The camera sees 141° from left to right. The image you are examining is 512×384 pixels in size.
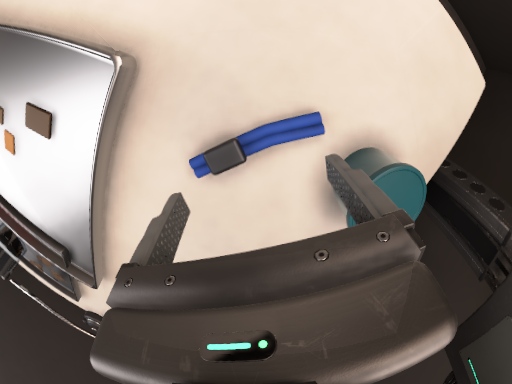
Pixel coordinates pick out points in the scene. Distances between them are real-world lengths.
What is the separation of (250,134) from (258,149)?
0.02 meters

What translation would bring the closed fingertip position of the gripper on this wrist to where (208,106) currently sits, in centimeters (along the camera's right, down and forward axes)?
(-5.8, -10.3, 9.0)

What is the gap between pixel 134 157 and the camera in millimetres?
272

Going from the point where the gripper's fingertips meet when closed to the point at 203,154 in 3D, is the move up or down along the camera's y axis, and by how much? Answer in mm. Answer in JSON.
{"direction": "up", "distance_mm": 42}

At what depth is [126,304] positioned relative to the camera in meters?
0.06

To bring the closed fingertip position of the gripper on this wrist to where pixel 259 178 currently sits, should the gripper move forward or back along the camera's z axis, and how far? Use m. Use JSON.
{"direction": "forward", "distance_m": 0.145}

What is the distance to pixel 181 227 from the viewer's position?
0.14m

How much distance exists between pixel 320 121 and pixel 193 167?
0.17 metres

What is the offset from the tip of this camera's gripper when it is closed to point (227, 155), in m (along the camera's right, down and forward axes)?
(-0.033, -0.039, 0.095)

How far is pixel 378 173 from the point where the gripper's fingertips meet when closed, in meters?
0.15

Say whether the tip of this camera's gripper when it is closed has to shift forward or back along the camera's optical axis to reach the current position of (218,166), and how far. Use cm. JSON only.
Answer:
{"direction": "forward", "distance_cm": 10.1}

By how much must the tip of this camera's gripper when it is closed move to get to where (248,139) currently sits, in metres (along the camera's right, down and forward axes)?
(-0.007, -0.060, 0.099)

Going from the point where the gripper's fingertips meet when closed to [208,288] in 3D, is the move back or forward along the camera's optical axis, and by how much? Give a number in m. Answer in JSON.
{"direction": "back", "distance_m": 0.096}

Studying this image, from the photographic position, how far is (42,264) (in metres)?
0.43

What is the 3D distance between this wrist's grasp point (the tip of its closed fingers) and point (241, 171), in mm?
142

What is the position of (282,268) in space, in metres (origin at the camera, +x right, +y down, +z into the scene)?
(0.008, 0.022, 0.057)

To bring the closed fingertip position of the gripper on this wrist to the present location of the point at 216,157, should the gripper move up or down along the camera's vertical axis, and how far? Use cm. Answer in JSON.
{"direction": "up", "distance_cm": 3.7}

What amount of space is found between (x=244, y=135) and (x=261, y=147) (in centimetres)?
2.6

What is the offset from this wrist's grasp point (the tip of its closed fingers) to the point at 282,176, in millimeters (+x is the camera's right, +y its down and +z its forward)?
(40, -17, 145)

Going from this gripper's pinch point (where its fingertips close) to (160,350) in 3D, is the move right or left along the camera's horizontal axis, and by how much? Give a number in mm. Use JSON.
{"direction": "left", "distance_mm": 23}
